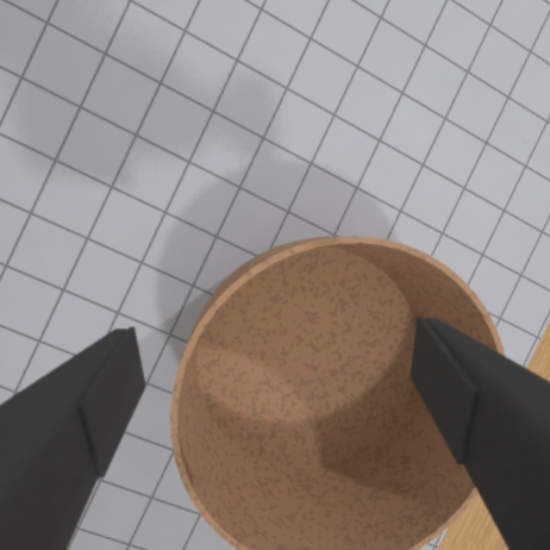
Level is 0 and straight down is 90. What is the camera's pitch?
80°
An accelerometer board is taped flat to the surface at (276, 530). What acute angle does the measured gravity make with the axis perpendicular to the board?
89°
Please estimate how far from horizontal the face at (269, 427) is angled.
0°
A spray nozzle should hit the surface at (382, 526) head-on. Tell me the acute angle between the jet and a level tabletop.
1°
